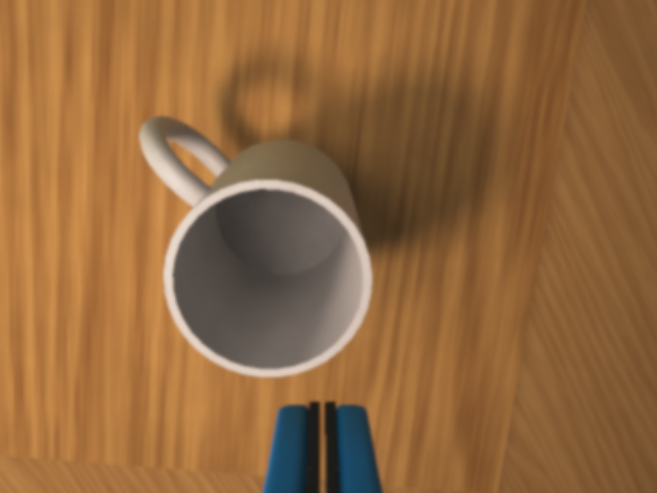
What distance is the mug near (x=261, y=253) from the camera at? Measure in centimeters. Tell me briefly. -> The depth of the mug near (x=261, y=253) is 33.8 centimeters.
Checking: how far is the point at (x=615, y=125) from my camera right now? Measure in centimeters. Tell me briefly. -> Along the camera's viewing axis, the point at (x=615, y=125) is 33.0 centimeters out.
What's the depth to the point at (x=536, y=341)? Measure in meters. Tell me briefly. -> The point at (x=536, y=341) is at a depth of 0.363 meters.
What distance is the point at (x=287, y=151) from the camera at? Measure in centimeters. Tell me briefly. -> Along the camera's viewing axis, the point at (x=287, y=151) is 28.7 centimeters out.
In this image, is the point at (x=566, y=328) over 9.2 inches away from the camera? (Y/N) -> Y
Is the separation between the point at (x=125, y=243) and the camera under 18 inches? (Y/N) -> Y
